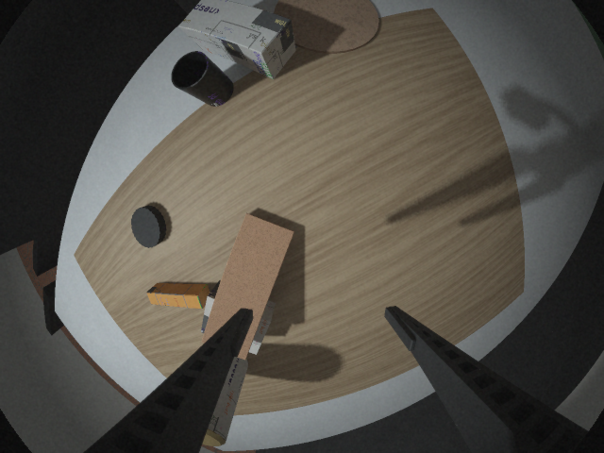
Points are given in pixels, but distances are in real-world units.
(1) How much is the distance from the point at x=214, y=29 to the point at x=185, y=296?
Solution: 235 mm.
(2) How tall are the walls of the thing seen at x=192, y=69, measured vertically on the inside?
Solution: 45 mm.
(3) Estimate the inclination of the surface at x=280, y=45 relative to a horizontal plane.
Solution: 90°.
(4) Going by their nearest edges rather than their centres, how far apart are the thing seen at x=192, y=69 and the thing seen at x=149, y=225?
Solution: 116 mm.
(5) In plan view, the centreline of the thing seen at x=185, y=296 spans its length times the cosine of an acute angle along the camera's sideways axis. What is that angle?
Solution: 6°.
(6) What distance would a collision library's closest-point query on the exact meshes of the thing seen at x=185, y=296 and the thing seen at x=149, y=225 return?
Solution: 48 mm.
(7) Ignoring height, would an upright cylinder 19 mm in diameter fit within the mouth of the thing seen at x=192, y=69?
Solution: Yes.
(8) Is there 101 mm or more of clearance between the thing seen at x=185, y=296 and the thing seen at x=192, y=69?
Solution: Yes.
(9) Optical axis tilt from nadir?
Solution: 15°.
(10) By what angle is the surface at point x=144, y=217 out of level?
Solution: 0°.
